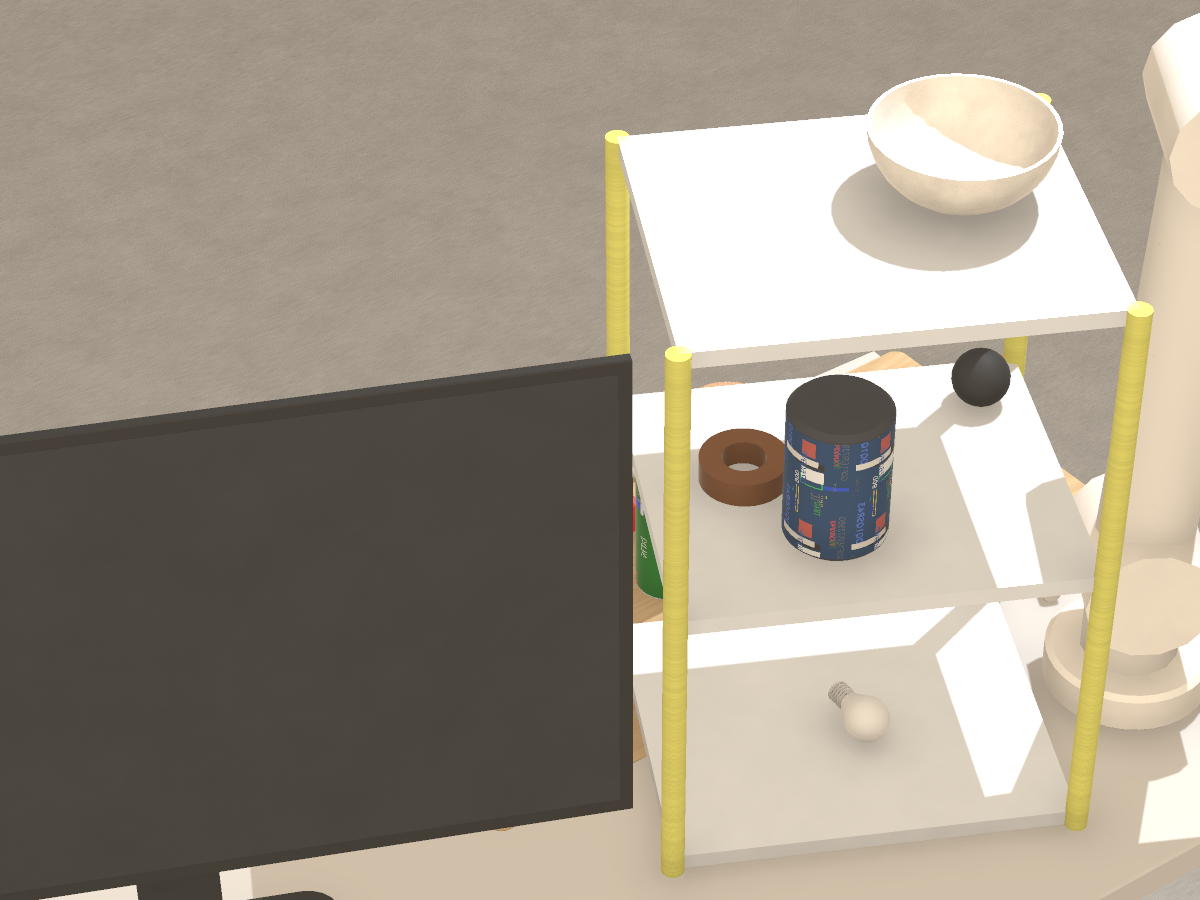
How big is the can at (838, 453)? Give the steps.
Real size ~ 12.6 cm
Opposite edges: (834, 560), (842, 375)
Size in pixels = sqrt((842 - 834)**2 + (560 - 375)**2) = 185 px
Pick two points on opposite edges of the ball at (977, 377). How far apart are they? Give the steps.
Real size ~ 4.2 cm
Opposite edges: (951, 377), (1010, 377)
Size in pixels = 1010 - 951 = 59 px
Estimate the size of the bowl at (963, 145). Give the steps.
Real size ~ 13.0 cm
Opposite edges: (869, 145), (1060, 145)
Size in pixels = 1060 - 869 = 191 px
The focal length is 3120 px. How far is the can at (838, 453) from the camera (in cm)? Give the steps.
Depth = focal length * real size / size in pixels = 3120 * 12.6 / 185 = 212.5 cm
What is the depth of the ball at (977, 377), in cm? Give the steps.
Depth = focal length * real size / size in pixels = 3120 * 4.2 / 59 = 222.1 cm
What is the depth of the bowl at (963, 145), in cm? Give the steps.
Depth = focal length * real size / size in pixels = 3120 * 13.0 / 191 = 212.4 cm
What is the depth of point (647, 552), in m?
2.426
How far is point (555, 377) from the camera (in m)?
1.853
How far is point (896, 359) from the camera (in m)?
2.697
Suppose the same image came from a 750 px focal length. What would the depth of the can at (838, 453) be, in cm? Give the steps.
Depth = focal length * real size / size in pixels = 750 * 12.6 / 185 = 51.1 cm
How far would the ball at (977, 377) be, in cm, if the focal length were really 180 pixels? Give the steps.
Depth = focal length * real size / size in pixels = 180 * 4.2 / 59 = 12.8 cm
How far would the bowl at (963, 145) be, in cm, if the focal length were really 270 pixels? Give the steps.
Depth = focal length * real size / size in pixels = 270 * 13.0 / 191 = 18.4 cm
